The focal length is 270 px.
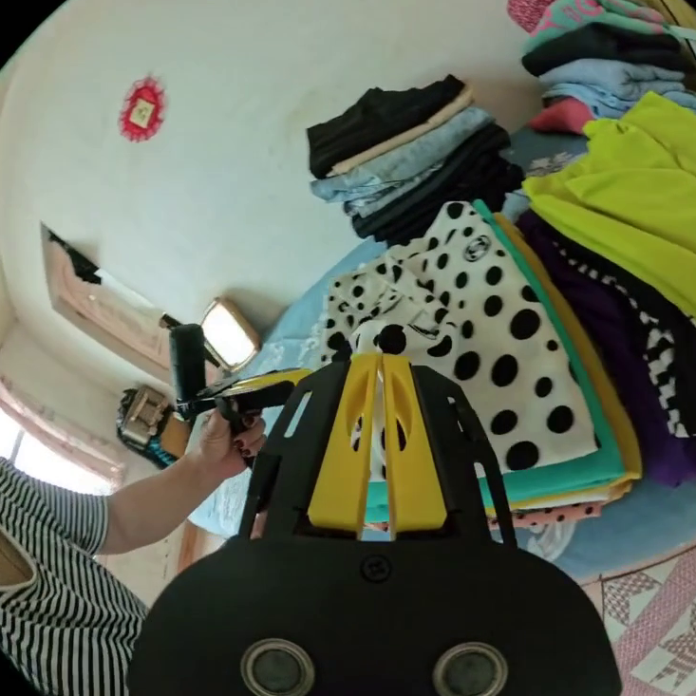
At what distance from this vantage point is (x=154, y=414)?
7.964 ft

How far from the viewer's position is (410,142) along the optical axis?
429 millimetres

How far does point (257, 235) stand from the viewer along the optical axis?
1175 millimetres

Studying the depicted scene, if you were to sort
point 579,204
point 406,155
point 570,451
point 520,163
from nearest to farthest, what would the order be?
point 570,451
point 579,204
point 406,155
point 520,163

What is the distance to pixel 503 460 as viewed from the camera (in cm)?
17.3

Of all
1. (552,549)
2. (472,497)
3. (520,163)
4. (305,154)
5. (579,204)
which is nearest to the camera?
(472,497)

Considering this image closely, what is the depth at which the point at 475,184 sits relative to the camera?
1.603 ft

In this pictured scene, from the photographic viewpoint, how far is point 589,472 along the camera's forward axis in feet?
0.462

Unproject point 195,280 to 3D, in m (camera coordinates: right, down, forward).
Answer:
(-0.903, -0.398, 1.413)

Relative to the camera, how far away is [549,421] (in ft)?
0.537

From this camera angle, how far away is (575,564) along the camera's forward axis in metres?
0.143

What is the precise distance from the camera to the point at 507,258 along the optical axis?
26.1cm

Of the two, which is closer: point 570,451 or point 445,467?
point 445,467

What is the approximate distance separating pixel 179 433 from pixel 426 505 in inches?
135.59

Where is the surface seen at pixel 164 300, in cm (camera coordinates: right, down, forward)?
(-124.6, -32.9, 157.1)

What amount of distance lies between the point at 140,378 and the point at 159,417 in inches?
18.97

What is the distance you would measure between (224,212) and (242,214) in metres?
0.095

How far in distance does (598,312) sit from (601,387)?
9.6 cm

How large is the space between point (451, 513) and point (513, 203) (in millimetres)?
599

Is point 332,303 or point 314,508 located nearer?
point 314,508

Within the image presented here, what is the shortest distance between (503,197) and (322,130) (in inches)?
20.95

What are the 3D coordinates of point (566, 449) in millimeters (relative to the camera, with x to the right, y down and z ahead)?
(160, 74, 144)

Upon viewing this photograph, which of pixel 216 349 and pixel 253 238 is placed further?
pixel 216 349
